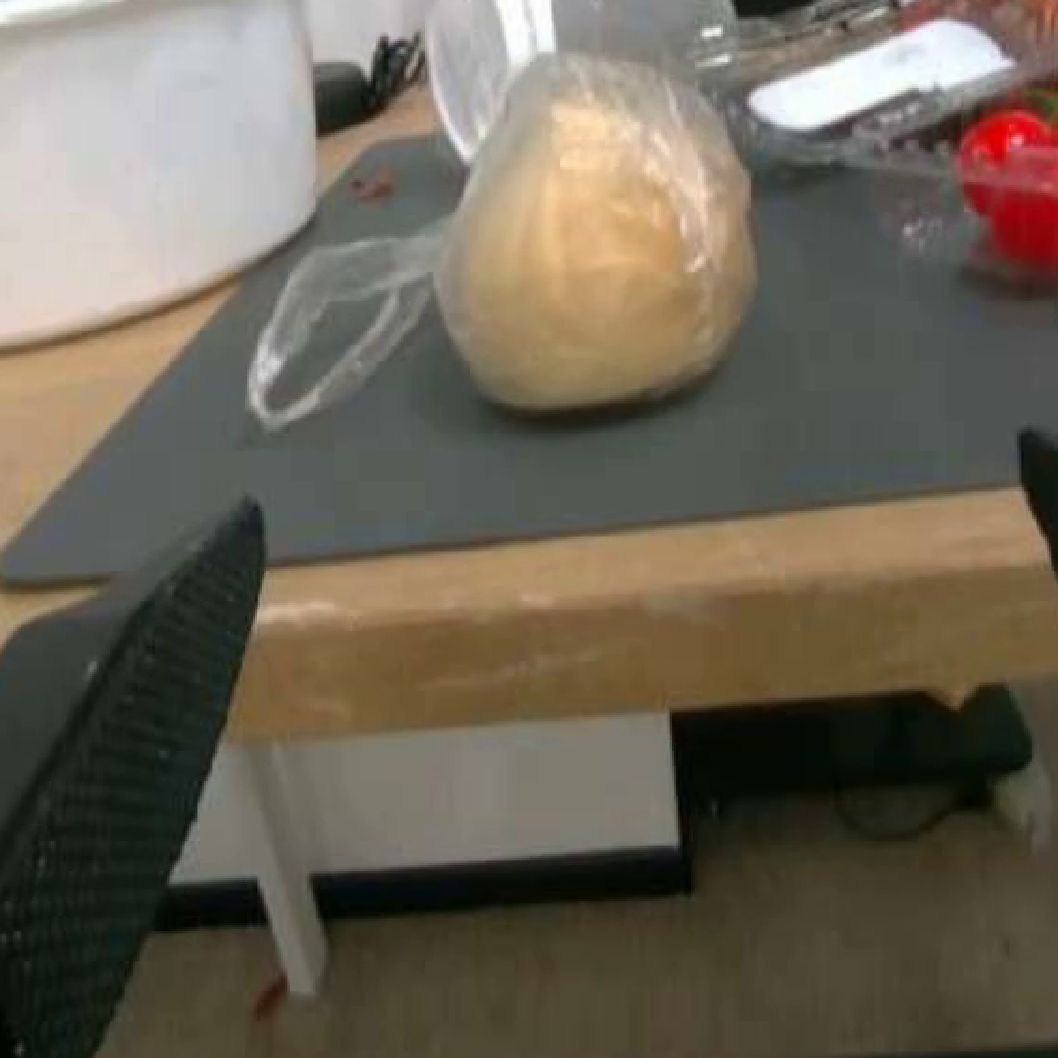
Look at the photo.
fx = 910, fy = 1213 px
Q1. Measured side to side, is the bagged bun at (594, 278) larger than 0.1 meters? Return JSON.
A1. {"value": false}

